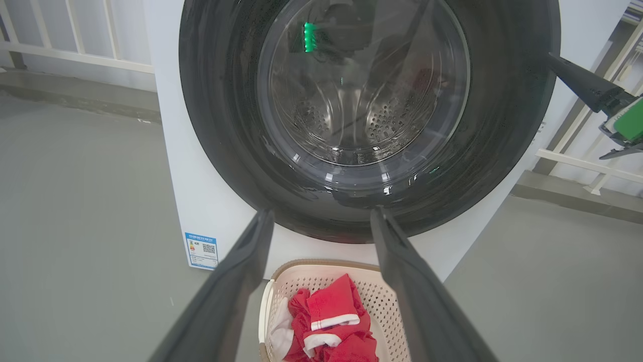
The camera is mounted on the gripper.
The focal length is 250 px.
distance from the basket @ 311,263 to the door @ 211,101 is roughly 0.360 m
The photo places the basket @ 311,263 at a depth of 0.523 m.
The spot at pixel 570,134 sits 1.250 m from the camera.
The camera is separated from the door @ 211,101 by 0.339 m.
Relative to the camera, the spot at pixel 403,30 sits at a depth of 0.326 m.
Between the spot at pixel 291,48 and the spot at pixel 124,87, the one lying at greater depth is the spot at pixel 124,87.
